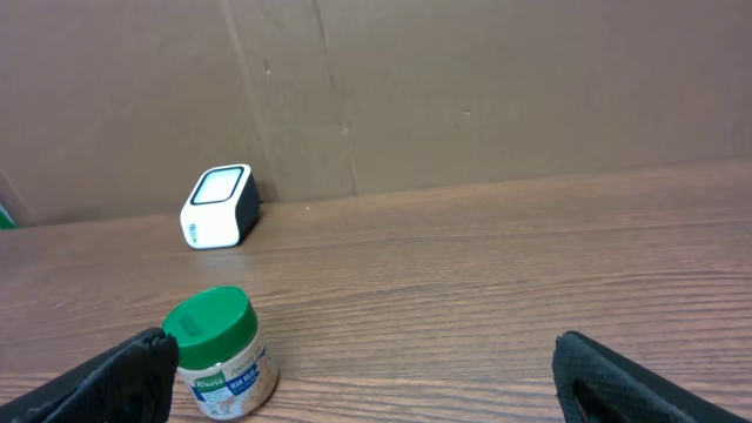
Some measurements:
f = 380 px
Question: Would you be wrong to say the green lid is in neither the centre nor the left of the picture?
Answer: yes

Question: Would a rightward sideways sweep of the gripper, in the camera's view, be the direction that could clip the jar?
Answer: no

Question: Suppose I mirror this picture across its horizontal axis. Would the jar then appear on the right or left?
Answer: left

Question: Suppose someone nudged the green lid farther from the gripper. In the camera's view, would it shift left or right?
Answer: left

